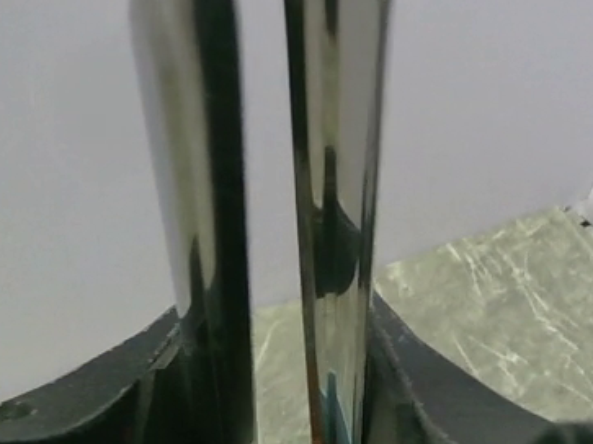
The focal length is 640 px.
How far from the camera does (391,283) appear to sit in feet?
1.991

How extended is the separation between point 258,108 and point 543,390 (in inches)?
12.97

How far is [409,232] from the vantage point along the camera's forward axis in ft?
2.025

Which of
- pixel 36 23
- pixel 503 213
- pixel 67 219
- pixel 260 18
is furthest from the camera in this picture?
pixel 503 213

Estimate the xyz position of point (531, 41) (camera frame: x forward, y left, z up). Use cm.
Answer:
(53.0, -19.8, 15.2)

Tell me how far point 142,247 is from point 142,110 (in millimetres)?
112

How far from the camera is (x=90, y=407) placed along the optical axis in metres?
0.078

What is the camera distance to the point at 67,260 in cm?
44.2

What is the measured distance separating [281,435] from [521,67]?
1.192ft

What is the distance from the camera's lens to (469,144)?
22.71 inches

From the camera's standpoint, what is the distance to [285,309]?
1.871ft

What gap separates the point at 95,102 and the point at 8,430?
1.117ft

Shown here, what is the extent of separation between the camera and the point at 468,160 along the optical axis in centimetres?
59.1

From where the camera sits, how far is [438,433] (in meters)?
0.066

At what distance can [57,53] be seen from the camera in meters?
0.351

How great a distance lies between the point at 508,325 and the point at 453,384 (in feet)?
1.720

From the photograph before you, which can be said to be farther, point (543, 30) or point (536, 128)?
point (536, 128)

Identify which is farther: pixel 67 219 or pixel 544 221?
pixel 544 221

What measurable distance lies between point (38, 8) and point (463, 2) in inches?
11.62

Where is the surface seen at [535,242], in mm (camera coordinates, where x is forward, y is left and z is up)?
(671, -253, -22)

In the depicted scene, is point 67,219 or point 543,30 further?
point 543,30

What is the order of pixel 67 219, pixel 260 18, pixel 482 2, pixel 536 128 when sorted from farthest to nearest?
pixel 536 128 → pixel 482 2 → pixel 67 219 → pixel 260 18

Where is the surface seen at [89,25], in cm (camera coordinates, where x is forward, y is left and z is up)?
(35.1, 11.3, 10.8)
